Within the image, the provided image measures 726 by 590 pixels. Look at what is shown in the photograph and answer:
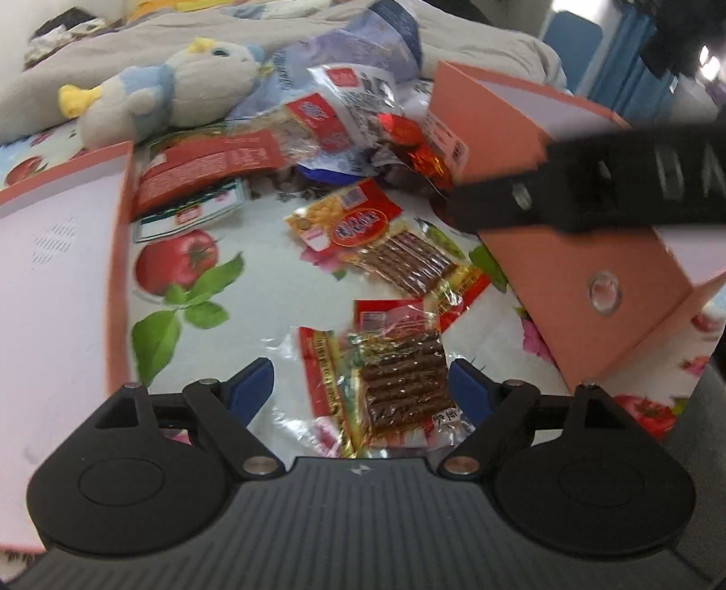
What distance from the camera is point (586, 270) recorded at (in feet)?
0.583

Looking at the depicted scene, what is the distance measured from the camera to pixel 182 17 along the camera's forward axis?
0.500 meters

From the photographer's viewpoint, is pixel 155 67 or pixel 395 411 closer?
pixel 395 411

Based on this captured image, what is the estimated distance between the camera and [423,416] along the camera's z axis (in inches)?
7.00

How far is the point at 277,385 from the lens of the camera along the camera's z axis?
179mm

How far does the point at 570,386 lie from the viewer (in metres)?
0.198

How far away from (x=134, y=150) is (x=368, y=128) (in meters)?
0.269

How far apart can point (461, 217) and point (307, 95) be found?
32.5 centimetres

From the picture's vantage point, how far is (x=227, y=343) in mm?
190

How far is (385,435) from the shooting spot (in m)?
0.170

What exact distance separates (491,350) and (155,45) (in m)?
0.656

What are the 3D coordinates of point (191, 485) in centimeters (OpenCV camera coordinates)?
(-3.2, 3.6, 5.0)

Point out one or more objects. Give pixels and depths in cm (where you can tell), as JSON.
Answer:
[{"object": "orange lid", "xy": [53, 253]}, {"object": "orange box", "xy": [590, 271], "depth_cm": 17.4}]

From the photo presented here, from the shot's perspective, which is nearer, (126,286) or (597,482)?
(597,482)

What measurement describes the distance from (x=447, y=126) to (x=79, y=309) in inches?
13.89

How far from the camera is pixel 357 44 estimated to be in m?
0.313

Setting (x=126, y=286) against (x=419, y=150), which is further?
(x=419, y=150)

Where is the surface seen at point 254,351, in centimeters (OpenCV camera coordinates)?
(-6.3, 3.3, 19.0)
